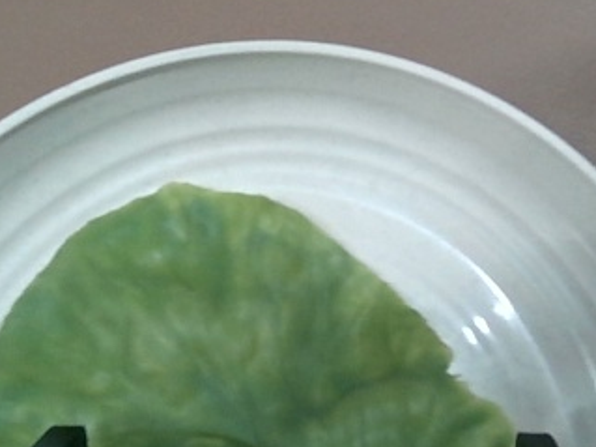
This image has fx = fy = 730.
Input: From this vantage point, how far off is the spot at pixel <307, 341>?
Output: Depth: 16.3 cm.
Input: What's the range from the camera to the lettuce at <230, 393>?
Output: That's 15.9 cm.
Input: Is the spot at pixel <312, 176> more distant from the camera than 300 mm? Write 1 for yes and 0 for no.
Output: 0
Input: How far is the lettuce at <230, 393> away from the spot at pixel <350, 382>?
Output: ~2.6 cm
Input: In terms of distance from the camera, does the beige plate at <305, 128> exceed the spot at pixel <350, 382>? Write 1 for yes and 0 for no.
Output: 1
